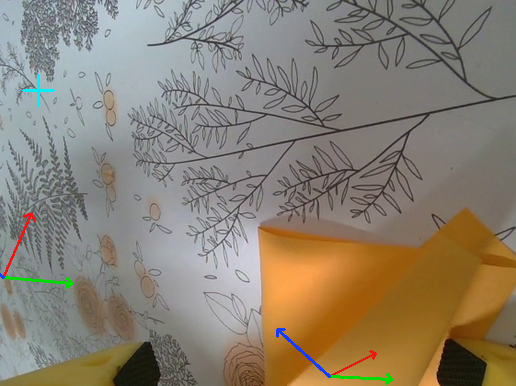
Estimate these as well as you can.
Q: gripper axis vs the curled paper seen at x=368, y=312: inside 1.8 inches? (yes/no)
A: Yes
